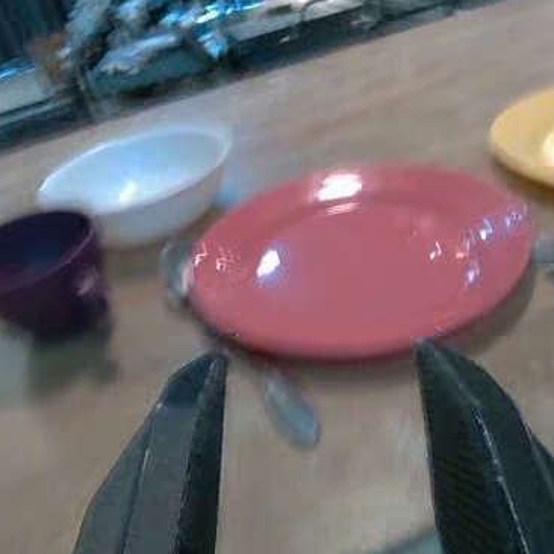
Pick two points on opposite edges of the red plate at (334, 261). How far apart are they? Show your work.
Physical size ~ 20.3 cm
Endpoints: (194, 261), (527, 261)
Apparent size = 527 - 194 = 333 px
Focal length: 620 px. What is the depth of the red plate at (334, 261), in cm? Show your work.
Distance from the camera = focal length * physical size / apparent size = 620 * 20.3 / 333 = 37.8 cm
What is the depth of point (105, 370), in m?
0.365
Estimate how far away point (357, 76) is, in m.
0.739
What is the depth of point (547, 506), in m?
0.069
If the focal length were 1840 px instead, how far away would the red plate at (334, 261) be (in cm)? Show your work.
Distance from the camera = focal length * physical size / apparent size = 1840 * 20.3 / 333 = 112.2 cm
